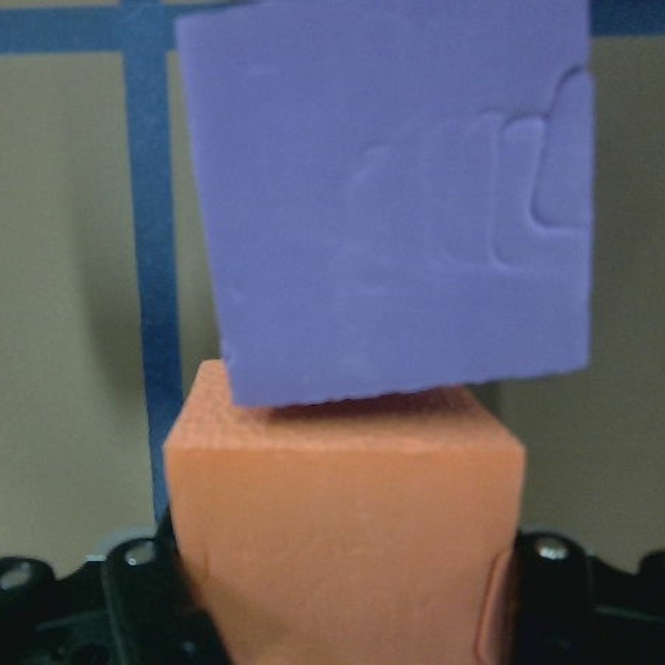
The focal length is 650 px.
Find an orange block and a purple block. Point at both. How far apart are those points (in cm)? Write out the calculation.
Orange block: at (345, 529), depth ≈ 11.0 cm
Purple block: at (395, 148), depth ≈ 9.3 cm
Gap in the image plane ≈ 6.0 cm
Depth gap = 11.0 - 9.3 = 1.7 cm
Straight-line distance = √(gap in the image plane² + depth gap²) = √(6.0² + 1.7²) = 6.2 cm
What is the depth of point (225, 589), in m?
0.099
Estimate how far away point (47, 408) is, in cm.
17.3
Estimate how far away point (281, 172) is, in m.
0.095
